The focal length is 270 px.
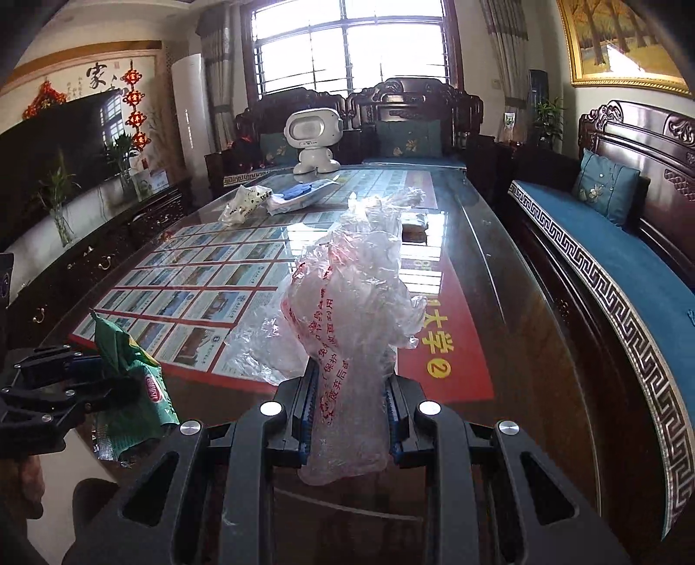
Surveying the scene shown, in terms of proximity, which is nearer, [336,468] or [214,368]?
[336,468]

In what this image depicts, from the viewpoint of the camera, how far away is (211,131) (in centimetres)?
202.9

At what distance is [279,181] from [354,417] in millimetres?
1105

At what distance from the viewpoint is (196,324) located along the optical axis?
1.089 ft

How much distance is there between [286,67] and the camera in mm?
1816

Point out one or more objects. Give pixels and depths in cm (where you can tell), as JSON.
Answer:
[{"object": "carved sofa", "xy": [629, 243]}, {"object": "clear plastic bag", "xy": [352, 313]}, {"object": "crumpled white wrapper", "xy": [243, 204], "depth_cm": 62.1}]

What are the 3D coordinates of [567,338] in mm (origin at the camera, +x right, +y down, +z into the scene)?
(279, 59, 245)

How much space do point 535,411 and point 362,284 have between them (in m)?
0.229

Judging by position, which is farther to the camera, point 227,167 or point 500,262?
point 227,167

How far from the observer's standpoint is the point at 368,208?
0.469 ft

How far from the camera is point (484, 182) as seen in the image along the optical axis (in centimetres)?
141.8

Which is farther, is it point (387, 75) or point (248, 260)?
point (387, 75)

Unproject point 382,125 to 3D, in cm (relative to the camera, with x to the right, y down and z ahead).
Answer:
(28.8, -130.9, 179.9)

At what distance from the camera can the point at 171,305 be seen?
14.70 inches

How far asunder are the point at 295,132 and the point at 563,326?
1.156 metres

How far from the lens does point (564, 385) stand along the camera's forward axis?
198 millimetres

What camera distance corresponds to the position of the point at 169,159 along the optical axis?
2.006m

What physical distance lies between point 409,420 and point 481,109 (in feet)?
7.635
